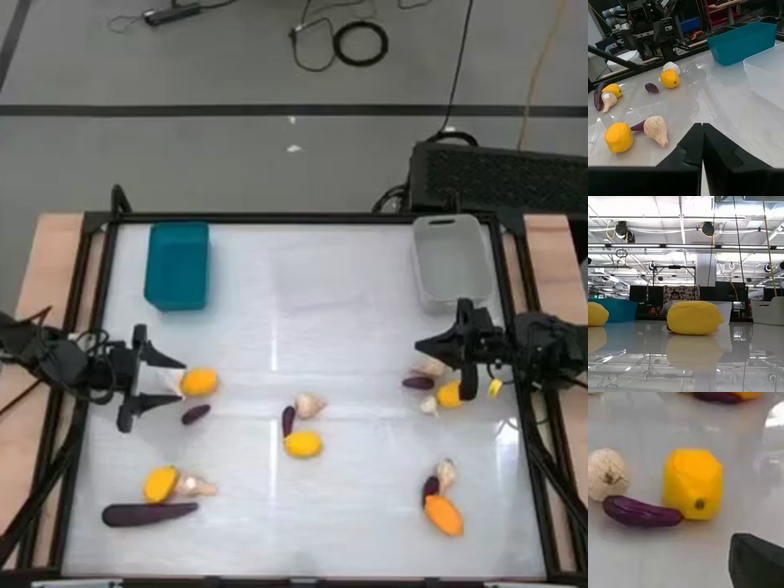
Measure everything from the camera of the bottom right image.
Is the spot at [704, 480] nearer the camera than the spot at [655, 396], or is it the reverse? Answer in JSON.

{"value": "spot at [704, 480]"}

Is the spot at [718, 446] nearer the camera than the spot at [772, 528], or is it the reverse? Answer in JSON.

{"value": "spot at [772, 528]"}

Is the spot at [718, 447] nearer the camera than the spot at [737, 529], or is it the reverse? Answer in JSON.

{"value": "spot at [737, 529]"}

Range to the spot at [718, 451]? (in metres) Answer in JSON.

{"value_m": 0.452}

